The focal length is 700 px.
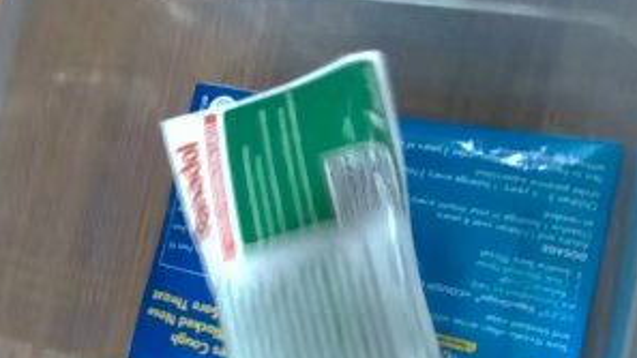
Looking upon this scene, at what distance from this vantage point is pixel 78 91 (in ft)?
0.811

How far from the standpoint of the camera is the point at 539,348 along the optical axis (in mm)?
155

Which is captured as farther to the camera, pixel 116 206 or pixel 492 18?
pixel 116 206

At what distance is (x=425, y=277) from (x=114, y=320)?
0.117 meters

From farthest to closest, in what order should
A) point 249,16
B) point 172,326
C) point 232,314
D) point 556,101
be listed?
point 249,16 > point 556,101 > point 172,326 > point 232,314

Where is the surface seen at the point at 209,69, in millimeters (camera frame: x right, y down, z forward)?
(-37, -36, 233)

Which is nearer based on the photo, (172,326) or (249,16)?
(172,326)

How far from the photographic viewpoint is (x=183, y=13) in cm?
23.9

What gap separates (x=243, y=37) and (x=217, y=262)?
10.2 cm

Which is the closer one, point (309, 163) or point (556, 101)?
point (309, 163)

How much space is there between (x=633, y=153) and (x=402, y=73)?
0.068m

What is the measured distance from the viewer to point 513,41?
0.206 meters

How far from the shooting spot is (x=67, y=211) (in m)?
0.241

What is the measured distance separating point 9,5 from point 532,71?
19.1 cm

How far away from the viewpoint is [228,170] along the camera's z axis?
0.159 metres

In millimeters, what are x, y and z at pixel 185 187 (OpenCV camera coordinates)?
(-31, 2, 160)

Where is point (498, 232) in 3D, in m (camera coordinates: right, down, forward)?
(0.041, 0.012, 0.162)

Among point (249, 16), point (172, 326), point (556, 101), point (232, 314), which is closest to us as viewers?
point (232, 314)

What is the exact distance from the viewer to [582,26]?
0.201 meters

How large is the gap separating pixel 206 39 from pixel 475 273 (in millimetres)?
125

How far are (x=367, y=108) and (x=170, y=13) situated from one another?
11.5cm

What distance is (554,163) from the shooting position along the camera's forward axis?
163 mm

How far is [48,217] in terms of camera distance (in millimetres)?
243
